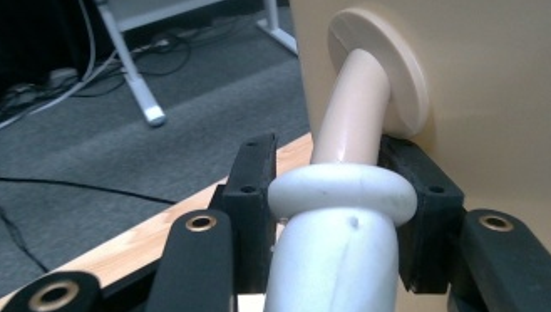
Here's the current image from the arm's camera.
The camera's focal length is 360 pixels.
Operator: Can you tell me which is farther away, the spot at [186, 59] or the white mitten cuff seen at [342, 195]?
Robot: spot at [186, 59]
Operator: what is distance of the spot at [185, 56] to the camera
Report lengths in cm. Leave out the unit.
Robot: 182.5
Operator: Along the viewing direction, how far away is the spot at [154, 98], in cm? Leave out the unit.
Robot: 160.0
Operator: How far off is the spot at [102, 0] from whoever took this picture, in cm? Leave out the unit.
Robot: 141.7
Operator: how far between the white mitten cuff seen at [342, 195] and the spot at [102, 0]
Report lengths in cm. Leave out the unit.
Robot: 162.9
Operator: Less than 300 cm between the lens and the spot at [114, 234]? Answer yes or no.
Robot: yes
